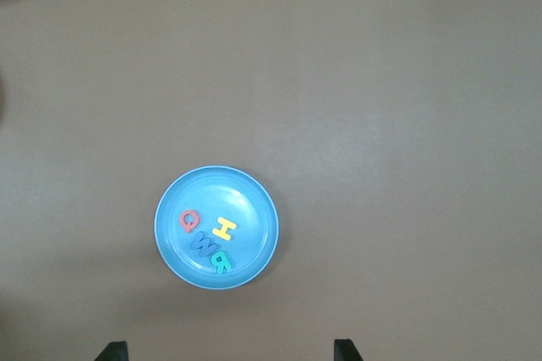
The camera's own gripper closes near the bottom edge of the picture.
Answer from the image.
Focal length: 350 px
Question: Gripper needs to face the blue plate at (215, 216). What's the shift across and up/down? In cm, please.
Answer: Left: 5.0 cm, up: 1.5 cm.

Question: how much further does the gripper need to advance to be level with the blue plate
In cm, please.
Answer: About 41.3 cm.

